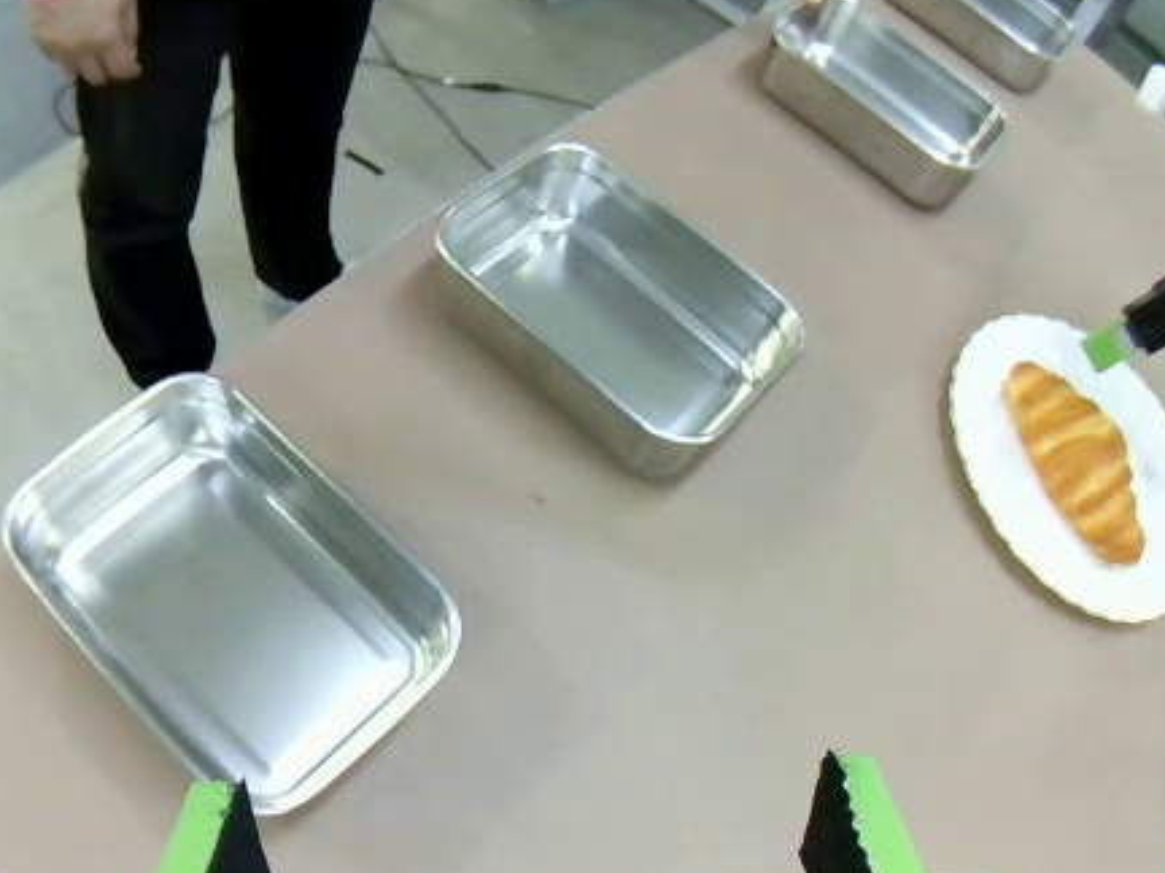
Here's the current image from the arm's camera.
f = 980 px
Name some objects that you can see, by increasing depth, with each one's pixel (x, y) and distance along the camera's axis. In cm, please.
- rectangular metal tray: [244, 604], 43.7 cm
- croissant: [1077, 454], 51.6 cm
- rectangular metal tray: [635, 324], 53.8 cm

